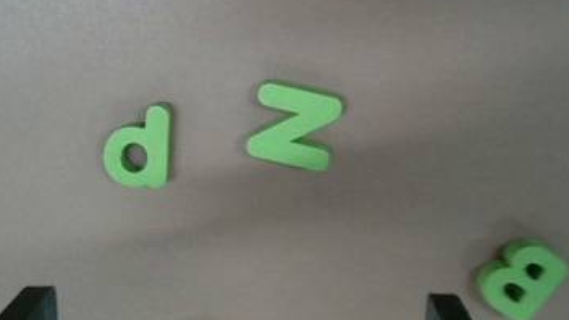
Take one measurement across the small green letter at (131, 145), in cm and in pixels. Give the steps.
Actual span ≈ 2.5 cm
Edges: (105, 145), (170, 145)
Span in pixels = 170 − 105 = 65 px
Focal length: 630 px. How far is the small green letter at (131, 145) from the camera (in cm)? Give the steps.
Depth = focal length × actual span ÷ span in pixels = 630 × 2.5 ÷ 65 = 24.2 cm
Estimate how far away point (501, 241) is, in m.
0.252
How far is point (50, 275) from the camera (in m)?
0.255
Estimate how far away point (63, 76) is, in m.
0.240
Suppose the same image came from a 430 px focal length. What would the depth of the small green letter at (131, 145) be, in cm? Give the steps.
Depth = focal length × actual span ÷ span in pixels = 430 × 2.5 ÷ 65 = 16.5 cm
